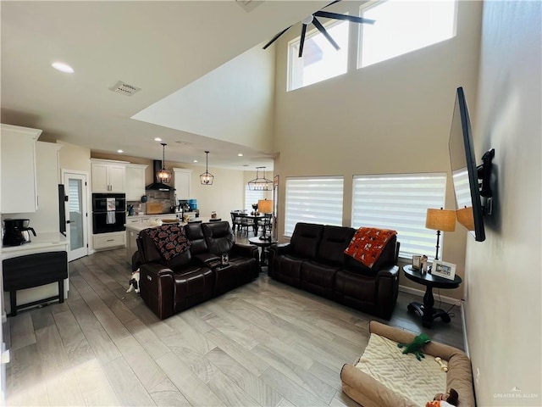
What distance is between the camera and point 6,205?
298 cm

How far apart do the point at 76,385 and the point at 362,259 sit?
11.3ft

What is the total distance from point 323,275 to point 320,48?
4747 millimetres

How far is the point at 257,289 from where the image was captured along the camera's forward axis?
3699mm

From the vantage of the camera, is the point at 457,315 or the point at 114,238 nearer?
the point at 457,315

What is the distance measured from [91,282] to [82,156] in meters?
3.08

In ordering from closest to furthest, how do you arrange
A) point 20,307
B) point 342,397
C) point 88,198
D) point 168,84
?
point 342,397 < point 168,84 < point 20,307 < point 88,198

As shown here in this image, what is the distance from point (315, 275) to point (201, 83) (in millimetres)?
3829

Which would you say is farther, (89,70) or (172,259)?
(172,259)

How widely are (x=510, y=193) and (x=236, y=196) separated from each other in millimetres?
9613

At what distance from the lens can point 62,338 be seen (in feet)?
7.92

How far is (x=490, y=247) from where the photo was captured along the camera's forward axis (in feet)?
4.75

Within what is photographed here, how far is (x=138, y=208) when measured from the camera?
692cm

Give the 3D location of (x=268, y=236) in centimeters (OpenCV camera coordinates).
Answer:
(-7, 75, 492)

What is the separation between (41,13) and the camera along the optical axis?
1.37 meters

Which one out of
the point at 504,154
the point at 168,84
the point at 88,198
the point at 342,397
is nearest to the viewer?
the point at 504,154

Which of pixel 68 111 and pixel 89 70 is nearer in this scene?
pixel 89 70

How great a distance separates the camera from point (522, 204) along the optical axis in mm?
892

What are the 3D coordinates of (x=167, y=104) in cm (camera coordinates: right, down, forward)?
(-165, -157, 352)

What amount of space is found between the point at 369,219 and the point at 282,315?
7.88 ft

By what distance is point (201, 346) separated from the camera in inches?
91.8

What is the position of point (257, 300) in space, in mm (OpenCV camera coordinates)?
(-210, 1456, 3318)

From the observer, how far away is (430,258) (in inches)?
139
